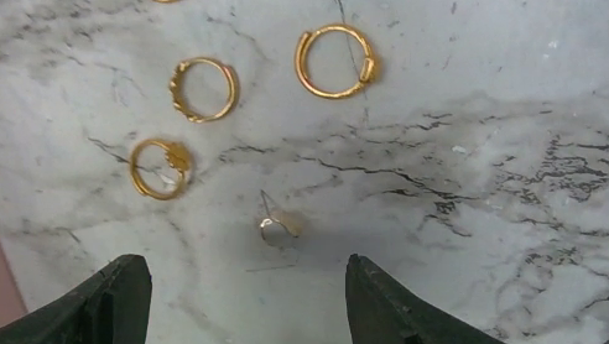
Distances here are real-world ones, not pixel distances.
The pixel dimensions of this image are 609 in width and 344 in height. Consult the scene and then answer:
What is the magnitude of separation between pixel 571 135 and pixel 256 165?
91 mm

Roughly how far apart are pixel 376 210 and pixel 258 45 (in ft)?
0.206

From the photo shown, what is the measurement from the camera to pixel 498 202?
0.162 metres

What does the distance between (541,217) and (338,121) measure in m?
0.065

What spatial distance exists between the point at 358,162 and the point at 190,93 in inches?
2.27

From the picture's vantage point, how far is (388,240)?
0.172 meters

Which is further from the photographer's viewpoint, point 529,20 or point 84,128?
point 84,128

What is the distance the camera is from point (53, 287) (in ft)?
0.662

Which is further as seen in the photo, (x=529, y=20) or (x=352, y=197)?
(x=352, y=197)

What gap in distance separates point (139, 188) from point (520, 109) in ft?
0.400

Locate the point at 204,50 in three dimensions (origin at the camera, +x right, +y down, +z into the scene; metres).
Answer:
(-0.031, -0.038, 0.167)

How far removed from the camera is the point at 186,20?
0.165 m

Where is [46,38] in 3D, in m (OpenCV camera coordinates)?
(-0.086, -0.045, 0.175)

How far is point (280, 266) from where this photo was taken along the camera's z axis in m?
0.181

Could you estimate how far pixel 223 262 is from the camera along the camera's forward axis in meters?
0.185

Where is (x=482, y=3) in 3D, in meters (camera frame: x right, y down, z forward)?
(0.047, -0.045, 0.150)

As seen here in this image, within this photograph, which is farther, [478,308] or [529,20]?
[478,308]

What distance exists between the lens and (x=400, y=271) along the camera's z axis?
17.4cm

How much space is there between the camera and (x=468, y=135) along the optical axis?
0.159 m

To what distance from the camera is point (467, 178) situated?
16.2 cm

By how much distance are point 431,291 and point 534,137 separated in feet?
0.184
